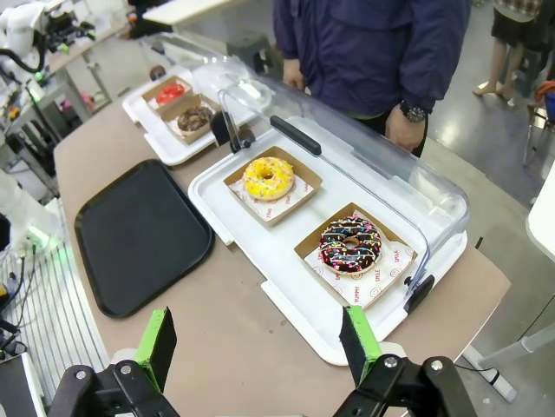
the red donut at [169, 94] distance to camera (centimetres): 84
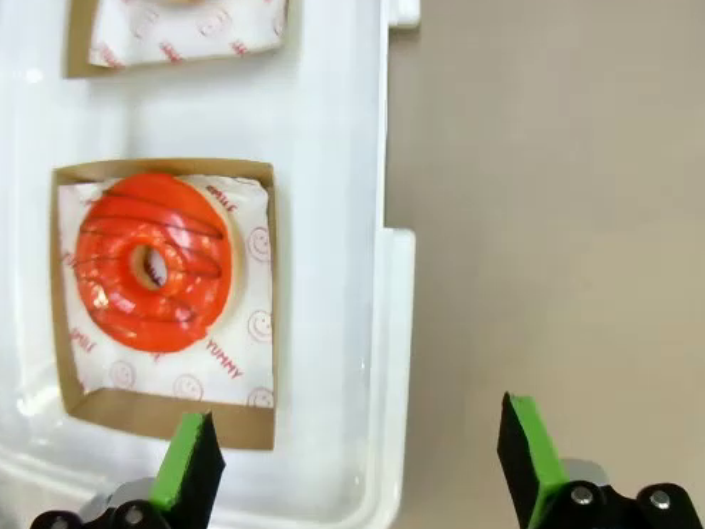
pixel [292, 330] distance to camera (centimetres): 27
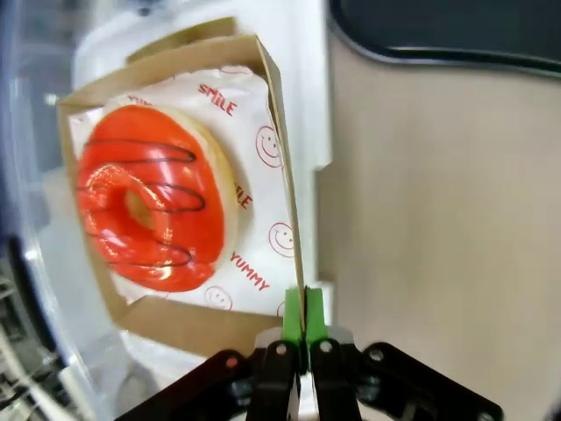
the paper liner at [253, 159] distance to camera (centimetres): 13
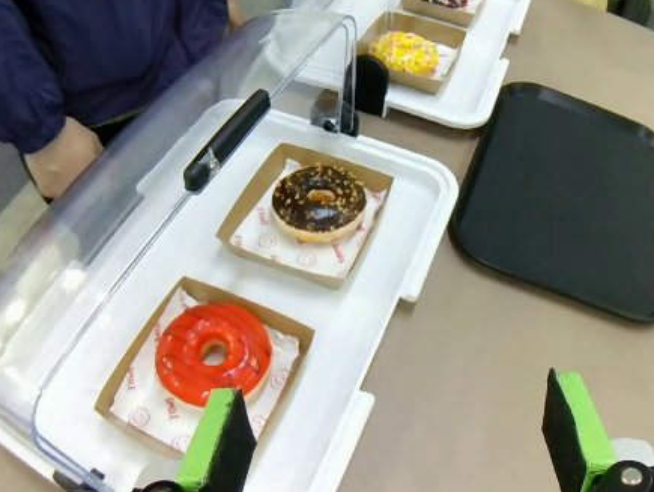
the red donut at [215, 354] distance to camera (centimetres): 44
